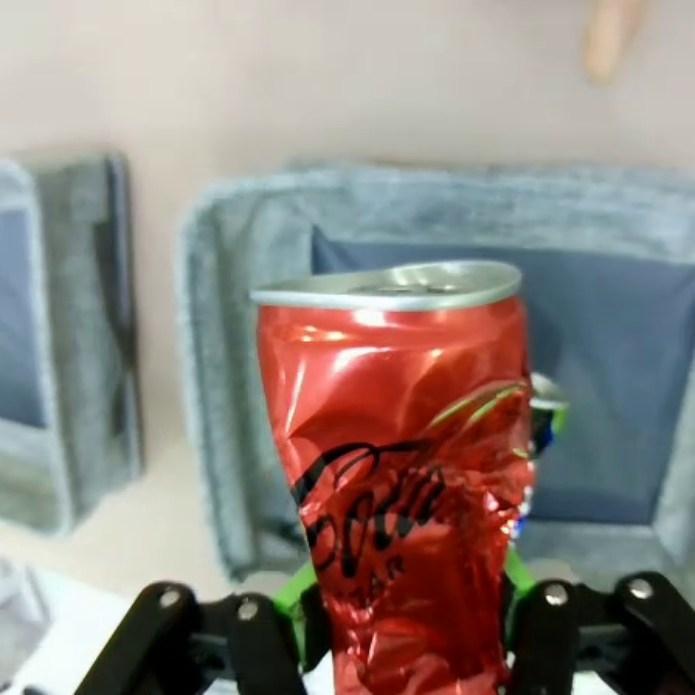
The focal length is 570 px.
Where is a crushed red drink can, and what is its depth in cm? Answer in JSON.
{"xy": [397, 383], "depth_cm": 9.7}
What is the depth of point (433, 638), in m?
0.111
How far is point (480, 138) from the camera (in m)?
0.262
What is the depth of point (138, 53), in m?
0.278
